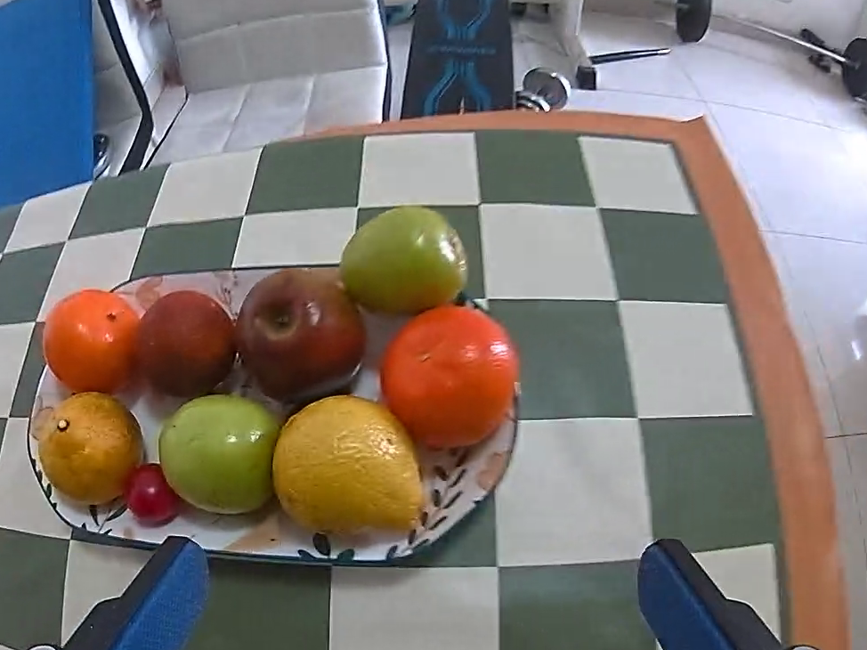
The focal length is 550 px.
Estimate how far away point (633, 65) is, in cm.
155.9
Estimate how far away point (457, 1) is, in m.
1.379
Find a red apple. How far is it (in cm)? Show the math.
Location: (298, 324)
Opposite edges: (242, 358), (357, 309)
Apparent size = sqrt((357 - 242)^2 + (358 - 309)^2) = 125 px
True size: about 5.9 cm
Depth = focal length * true size / apparent size = 550 * 5.9 / 125 = 26.0 cm
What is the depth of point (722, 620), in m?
0.079
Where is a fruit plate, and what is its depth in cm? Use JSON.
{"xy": [466, 476], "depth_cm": 25.0}
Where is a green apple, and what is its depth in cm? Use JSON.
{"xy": [219, 441], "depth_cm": 22.5}
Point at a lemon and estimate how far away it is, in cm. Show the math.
Location: (343, 465)
Opposite edges: (272, 467), (415, 460)
Apparent size = sqrt((415 - 272)^2 + (467 - 460)^2) = 143 px
True size: about 5.9 cm
Depth = focal length * true size / apparent size = 550 * 5.9 / 143 = 22.7 cm
